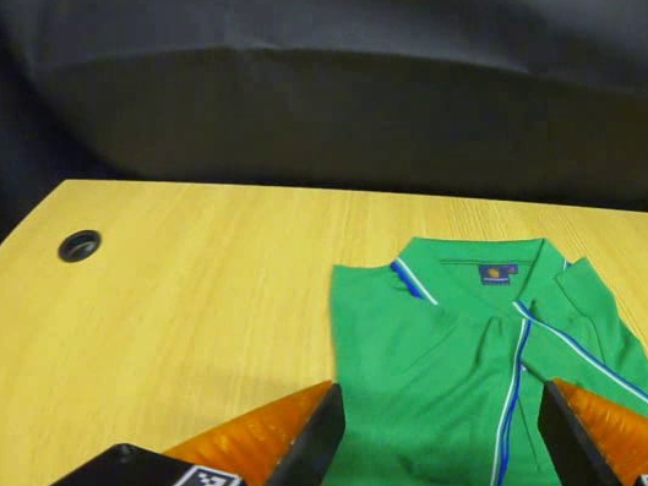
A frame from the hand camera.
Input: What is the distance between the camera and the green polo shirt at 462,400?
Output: around 0.202m
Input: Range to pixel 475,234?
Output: around 0.375m
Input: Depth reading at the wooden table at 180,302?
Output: around 0.301m
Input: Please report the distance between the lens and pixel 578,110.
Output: around 0.338m
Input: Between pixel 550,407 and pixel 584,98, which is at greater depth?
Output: pixel 584,98
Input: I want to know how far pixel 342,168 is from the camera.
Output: around 0.438m
